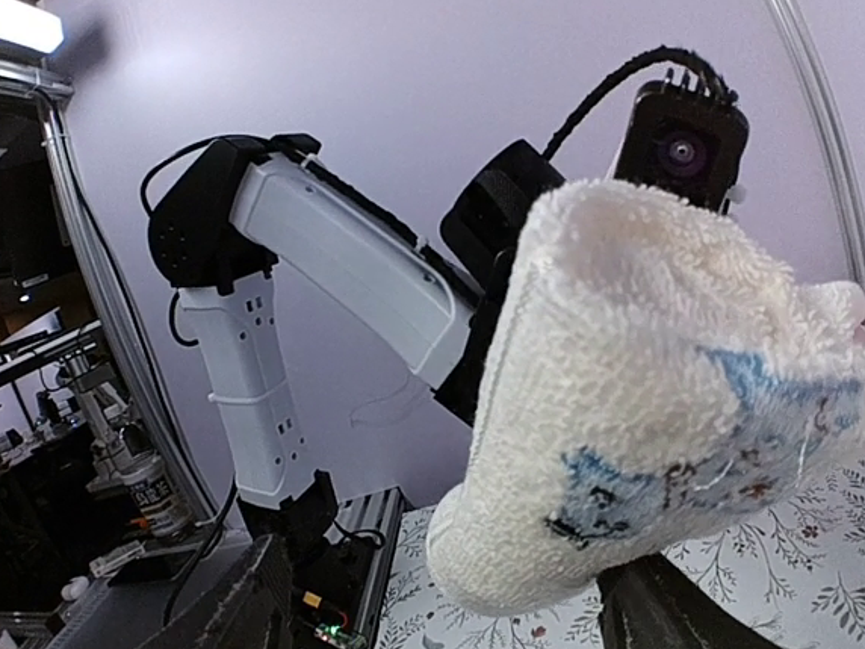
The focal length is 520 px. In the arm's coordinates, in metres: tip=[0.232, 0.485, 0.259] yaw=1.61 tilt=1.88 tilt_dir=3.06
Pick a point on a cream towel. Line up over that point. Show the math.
Cream towel: at (664, 406)
Where the gripper would land: below the picture
Gap right in the picture ≈ 0.041 m
Gap up in the picture ≈ -0.028 m, ignoring height (the point only appears above the landing spot because of the viewpoint)
Picture right, in the arm's axes = (cos(yaw), sin(yaw)) = (cos(1.61), sin(1.61)) = (-0.039, 0.999)
Picture up, in the arm's axes = (-sin(yaw), cos(yaw)) = (-0.999, -0.039)
Move = gap right * picture right + gap up * picture up = 0.041 * (-0.039, 0.999) + (-0.028) * (-0.999, -0.039) = (0.026, 0.042) m
Target = tip + move = (0.232, 0.485) + (0.026, 0.042) = (0.258, 0.527) m
Distance to move = sqrt(0.026^2 + 0.042^2) = 0.049 m
Lined up to begin with (within 0.02 m)? 0.049 >= 0.02, so no
